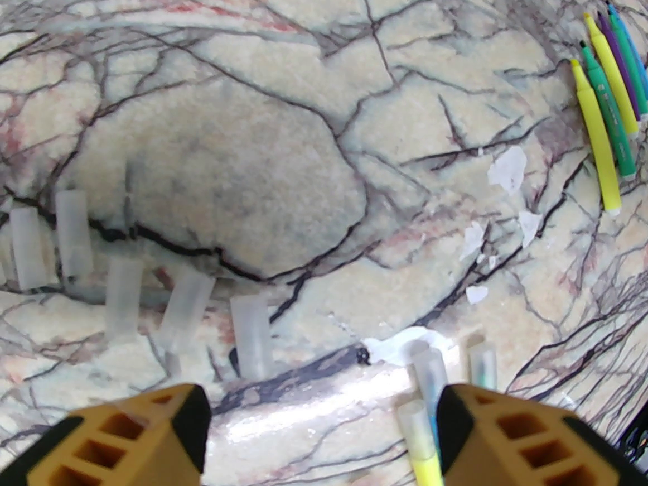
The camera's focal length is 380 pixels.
[request] From the camera's view, does putting your hand on the left side of the green pen at (x=610, y=113) and pushing move the green pen at (x=610, y=113) toward the pen cap at (x=412, y=414)?
A: yes
B: no
[reply] B: no
[request] If this photo were flipped vertically, top to bottom, would the pen cap at (x=412, y=414) be on the left or right side of the yellow pen at (x=586, y=95)?
A: right
B: left
[reply] B: left
[request] As seen from the camera, a string stretched from the gripper to the green pen at (x=610, y=113) would run in which direction, left or right?
A: left
B: right
[reply] B: right
[request] Which side edge, right or left, would the yellow pen at (x=586, y=95) leave the frame through if it took the shortest horizontal path out?
A: right
B: left
[reply] A: right
